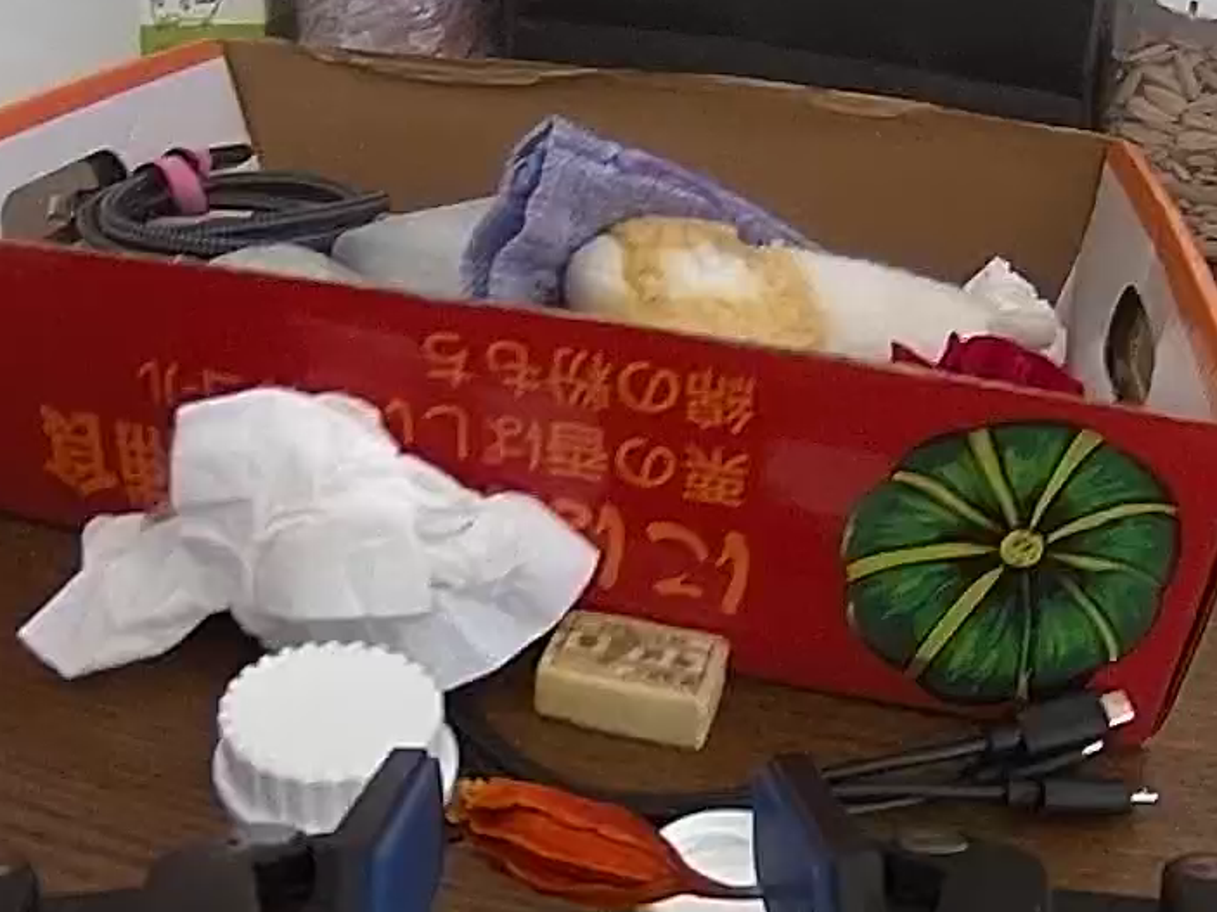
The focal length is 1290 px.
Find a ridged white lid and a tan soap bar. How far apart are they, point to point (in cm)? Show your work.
Ridged white lid: at (329, 743), depth ≈ 19.8 cm
Tan soap bar: at (632, 680), depth ≈ 22.6 cm
Offset across the image ≈ 4.9 cm
Depth offset = 22.6 - 19.8 = 2.8 cm
Straight-line distance = sqrt(offset across the image^2 + depth offset^2) = sqrt(4.9^2 + 2.8^2) = 5.6 cm
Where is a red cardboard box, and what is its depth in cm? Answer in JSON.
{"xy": [424, 423], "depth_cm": 23.3}
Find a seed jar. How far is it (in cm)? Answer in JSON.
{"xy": [1204, 128], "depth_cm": 49.4}
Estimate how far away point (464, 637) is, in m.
0.227
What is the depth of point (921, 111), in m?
0.399
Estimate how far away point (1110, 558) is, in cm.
21.1
